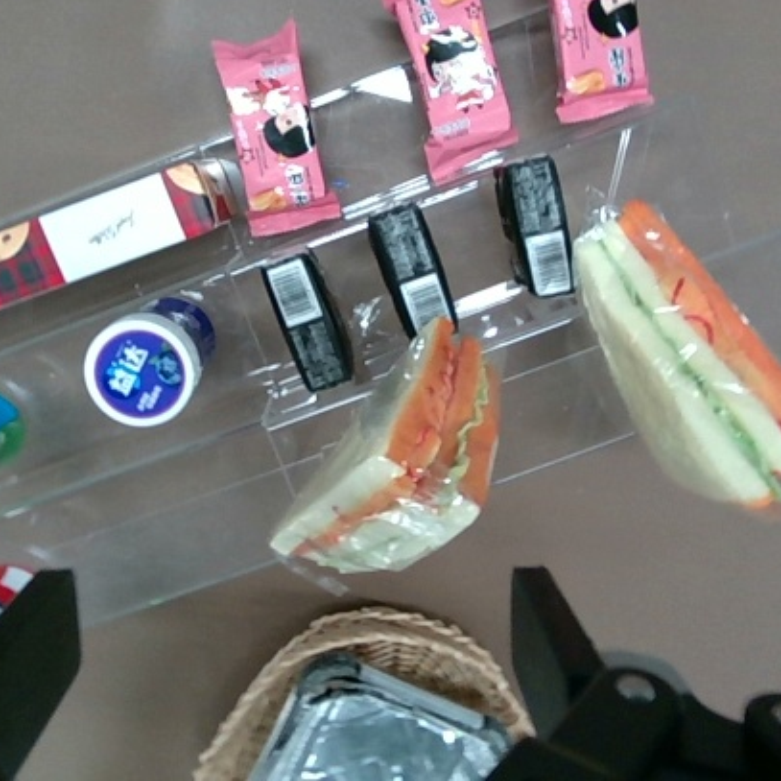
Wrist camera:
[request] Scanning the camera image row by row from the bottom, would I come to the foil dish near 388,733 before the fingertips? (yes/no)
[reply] yes
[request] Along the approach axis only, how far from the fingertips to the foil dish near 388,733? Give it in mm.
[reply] 315 mm
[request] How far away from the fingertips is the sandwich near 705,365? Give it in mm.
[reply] 231 mm
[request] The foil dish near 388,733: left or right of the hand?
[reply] right
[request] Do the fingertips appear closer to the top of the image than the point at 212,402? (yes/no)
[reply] no
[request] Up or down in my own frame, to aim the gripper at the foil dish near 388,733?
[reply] down
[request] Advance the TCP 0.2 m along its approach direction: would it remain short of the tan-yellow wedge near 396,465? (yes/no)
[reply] no
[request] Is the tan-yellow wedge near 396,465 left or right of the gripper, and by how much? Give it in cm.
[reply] right 3 cm
